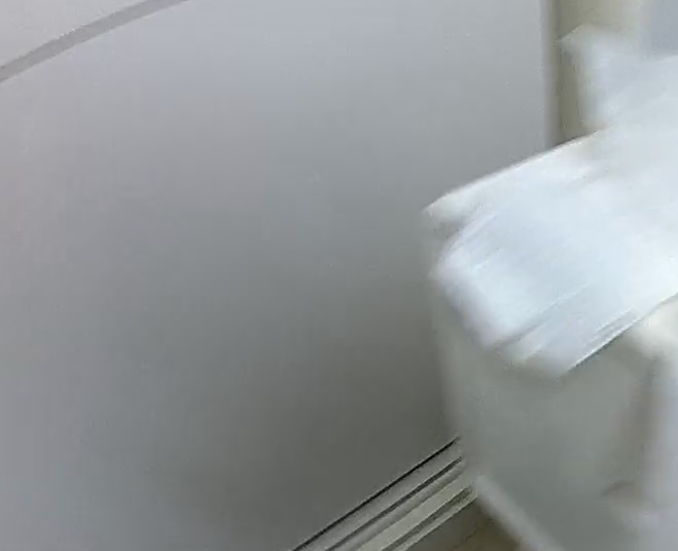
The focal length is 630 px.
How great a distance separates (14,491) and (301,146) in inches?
12.83

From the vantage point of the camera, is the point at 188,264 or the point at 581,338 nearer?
the point at 581,338

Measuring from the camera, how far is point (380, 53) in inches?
16.86

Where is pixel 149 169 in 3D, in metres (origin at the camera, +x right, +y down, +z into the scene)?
(-0.117, -0.069, 0.384)

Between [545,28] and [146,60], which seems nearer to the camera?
[146,60]

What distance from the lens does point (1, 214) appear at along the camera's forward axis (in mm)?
341

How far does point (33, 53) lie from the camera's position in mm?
313

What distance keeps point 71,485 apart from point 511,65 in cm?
47.6

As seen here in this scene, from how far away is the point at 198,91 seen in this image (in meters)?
0.377

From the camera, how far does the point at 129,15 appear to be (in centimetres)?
33.3

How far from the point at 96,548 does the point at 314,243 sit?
12.28 inches

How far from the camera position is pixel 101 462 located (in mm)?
455

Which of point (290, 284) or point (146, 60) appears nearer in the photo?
point (146, 60)

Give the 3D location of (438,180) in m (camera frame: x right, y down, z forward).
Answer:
(0.078, -0.077, 0.507)

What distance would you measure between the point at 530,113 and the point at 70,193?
1.202ft

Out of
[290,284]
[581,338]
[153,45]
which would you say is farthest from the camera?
[290,284]

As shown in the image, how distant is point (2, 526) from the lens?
42.4cm

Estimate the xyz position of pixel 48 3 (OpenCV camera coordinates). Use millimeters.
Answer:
(-160, -156, 305)

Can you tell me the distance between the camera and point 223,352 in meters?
0.474

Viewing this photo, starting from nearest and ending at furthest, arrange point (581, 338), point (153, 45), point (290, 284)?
point (581, 338)
point (153, 45)
point (290, 284)

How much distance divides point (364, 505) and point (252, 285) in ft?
1.042

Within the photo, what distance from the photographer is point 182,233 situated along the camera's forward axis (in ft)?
1.363

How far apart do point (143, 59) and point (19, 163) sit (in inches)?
3.60
